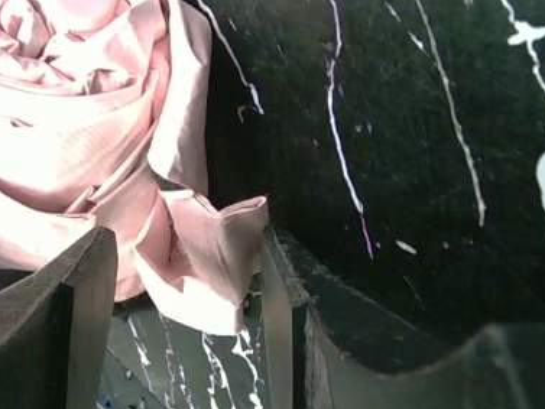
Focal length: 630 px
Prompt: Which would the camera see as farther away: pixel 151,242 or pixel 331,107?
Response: pixel 151,242

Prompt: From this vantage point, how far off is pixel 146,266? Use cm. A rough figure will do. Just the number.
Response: 17

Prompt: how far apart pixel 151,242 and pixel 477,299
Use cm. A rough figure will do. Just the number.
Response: 9

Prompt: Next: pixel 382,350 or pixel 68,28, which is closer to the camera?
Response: pixel 382,350

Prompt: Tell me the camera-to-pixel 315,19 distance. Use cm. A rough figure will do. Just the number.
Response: 11

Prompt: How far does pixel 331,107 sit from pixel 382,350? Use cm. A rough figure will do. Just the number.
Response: 6

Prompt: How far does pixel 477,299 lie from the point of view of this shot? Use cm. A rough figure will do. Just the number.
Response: 11

